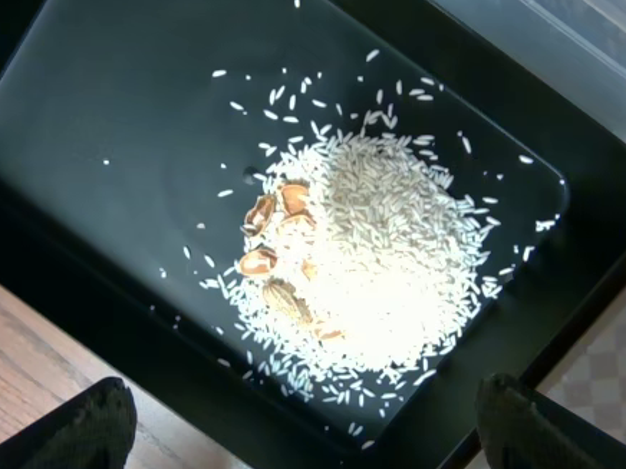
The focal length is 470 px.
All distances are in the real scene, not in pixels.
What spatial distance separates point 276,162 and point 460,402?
0.432 ft

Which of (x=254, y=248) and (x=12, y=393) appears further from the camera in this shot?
(x=12, y=393)

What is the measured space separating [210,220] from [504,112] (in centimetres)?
13.8

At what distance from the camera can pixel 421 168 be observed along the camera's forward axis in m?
0.21

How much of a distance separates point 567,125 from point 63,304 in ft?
0.71

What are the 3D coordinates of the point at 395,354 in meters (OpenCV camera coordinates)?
(0.039, 0.057, 0.221)

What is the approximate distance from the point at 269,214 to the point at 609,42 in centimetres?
13.9

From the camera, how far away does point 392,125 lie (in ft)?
0.68

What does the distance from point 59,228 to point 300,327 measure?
0.416 feet

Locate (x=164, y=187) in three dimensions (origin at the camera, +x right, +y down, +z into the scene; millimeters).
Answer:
(-70, -22, 217)

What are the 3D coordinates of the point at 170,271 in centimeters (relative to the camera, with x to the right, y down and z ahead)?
(-6.9, 1.8, 22.2)

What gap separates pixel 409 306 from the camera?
0.21 m

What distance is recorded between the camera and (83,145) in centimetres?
21.8

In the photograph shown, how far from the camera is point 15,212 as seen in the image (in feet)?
0.73

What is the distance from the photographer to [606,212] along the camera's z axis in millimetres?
189

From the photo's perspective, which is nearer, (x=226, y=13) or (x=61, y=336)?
(x=226, y=13)

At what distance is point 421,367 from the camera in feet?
0.73

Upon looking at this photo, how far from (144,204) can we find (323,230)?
0.09m

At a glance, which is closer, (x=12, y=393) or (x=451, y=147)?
(x=451, y=147)

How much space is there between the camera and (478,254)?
8.40 inches

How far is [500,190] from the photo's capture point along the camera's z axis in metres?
0.21
